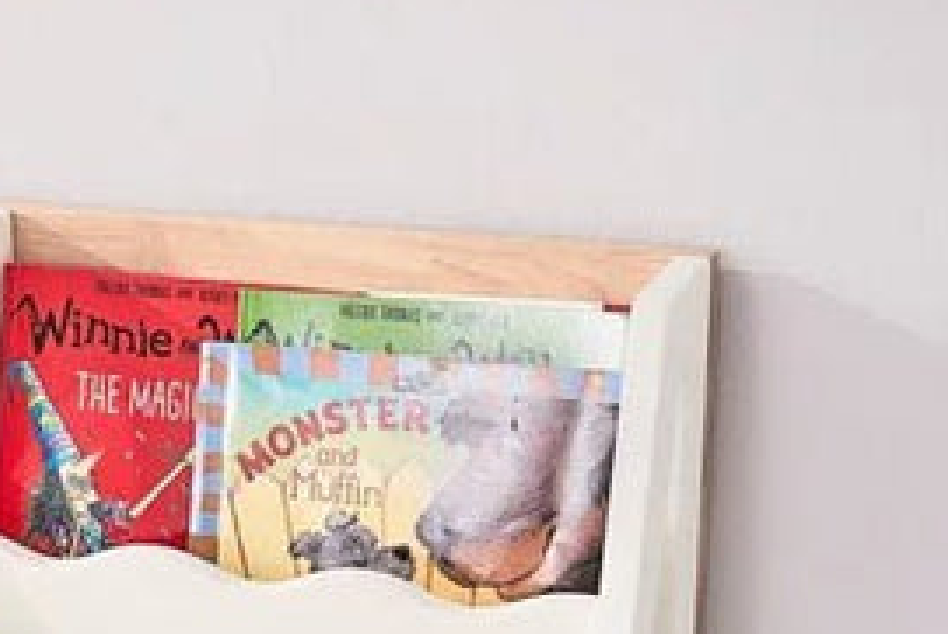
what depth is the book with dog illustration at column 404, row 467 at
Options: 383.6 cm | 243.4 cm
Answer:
243.4 cm
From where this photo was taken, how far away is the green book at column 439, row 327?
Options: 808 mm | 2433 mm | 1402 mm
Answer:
2433 mm
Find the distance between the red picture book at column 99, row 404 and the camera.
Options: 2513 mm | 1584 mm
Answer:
2513 mm
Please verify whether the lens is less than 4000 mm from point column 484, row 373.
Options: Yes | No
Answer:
Yes
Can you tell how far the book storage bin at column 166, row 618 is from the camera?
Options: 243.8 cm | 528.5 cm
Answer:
243.8 cm
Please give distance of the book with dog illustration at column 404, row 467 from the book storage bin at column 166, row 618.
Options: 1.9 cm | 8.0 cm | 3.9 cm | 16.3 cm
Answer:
16.3 cm
